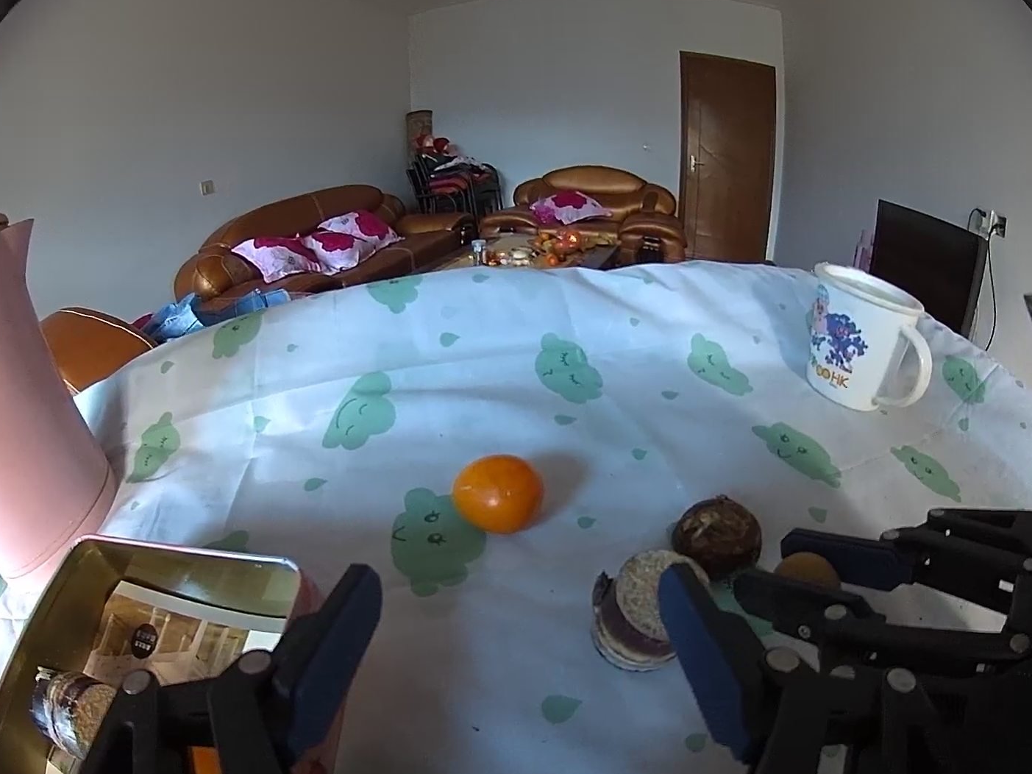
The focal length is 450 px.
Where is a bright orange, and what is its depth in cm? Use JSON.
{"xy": [496, 492], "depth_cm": 18.9}
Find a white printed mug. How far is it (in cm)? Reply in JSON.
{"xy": [864, 332], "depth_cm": 24.6}
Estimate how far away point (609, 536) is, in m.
0.20
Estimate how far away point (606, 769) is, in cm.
11.6
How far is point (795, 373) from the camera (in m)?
0.33
